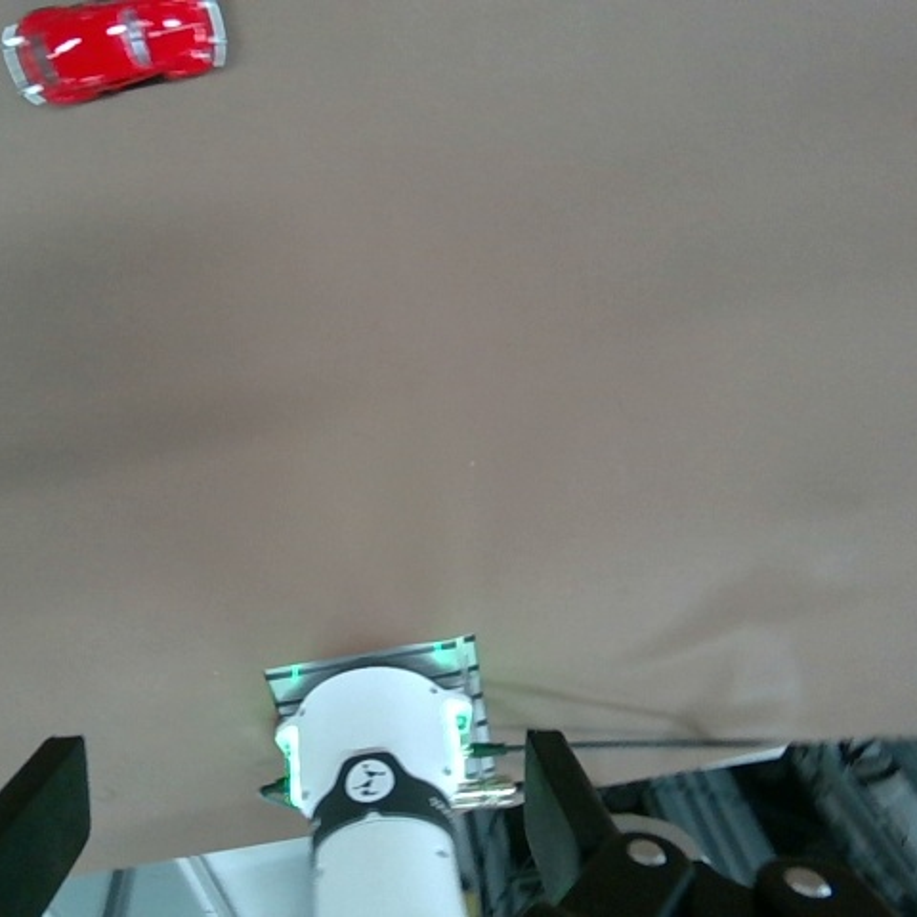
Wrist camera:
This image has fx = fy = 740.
- the toy near (69, 56) approach-axis distance ahead of gripper: 10.1 inches
- sideways and up-down TCP shift to the toy near (69, 56): Left: 5.7 inches, up: 10.3 inches
